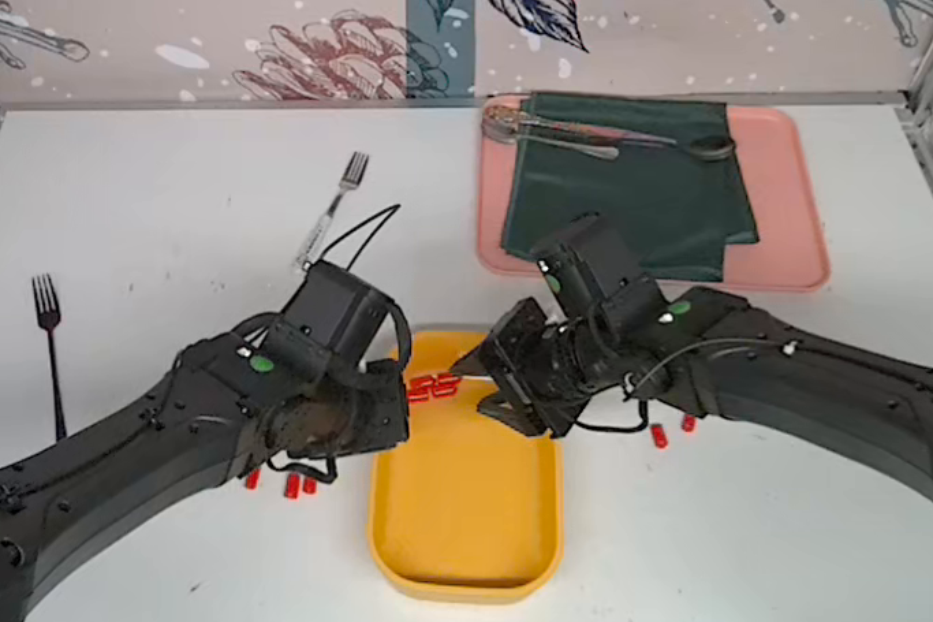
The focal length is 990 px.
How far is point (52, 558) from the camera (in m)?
0.47
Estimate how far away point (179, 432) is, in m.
0.56
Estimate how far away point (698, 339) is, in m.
0.64
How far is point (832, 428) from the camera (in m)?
0.56
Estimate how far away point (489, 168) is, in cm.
116.4
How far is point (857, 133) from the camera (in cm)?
120.0
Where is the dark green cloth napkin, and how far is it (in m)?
(586, 172), 1.168 m
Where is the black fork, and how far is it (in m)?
(44, 289), 1.051 m
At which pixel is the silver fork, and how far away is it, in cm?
(354, 175), 115.8 cm
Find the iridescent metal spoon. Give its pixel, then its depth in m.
(510, 125), 1.205 m
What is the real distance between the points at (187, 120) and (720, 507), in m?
0.76
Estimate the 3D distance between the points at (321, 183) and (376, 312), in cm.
47.9
